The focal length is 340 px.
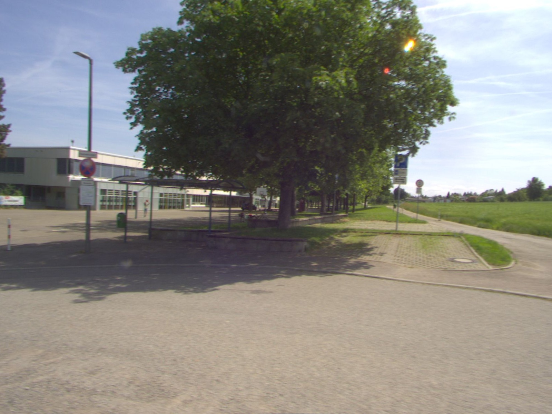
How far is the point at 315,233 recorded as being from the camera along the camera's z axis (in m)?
13.5

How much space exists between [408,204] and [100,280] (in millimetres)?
60306

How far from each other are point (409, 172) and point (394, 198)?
1208 inches

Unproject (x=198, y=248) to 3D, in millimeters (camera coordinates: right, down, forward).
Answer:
(-2710, 1421, 12161)

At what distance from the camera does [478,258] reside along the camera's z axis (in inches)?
370

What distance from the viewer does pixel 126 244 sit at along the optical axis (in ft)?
44.6

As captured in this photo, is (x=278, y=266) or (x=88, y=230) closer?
(x=278, y=266)

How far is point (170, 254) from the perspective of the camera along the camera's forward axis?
429 inches

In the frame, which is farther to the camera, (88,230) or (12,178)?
(12,178)

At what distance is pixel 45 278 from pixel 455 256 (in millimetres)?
10795

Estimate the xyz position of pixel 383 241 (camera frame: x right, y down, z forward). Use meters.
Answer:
(4.13, 1.28, 12.75)

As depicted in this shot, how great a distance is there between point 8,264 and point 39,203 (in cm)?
5036

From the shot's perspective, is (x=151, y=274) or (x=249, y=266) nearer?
(x=151, y=274)

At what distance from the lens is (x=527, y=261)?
31.3ft

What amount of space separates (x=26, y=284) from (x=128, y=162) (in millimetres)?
52062

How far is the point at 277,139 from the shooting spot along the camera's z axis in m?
9.40

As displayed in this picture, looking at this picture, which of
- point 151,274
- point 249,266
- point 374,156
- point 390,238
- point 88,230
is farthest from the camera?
point 88,230

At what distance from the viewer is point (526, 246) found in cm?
1230

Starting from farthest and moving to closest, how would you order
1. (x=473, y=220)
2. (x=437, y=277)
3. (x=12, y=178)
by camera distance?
(x=12, y=178)
(x=473, y=220)
(x=437, y=277)

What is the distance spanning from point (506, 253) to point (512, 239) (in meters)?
5.50

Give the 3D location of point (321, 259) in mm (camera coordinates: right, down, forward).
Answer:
(1292, 1441, 9517)

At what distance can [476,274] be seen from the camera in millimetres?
7665

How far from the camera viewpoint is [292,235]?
12.4 meters
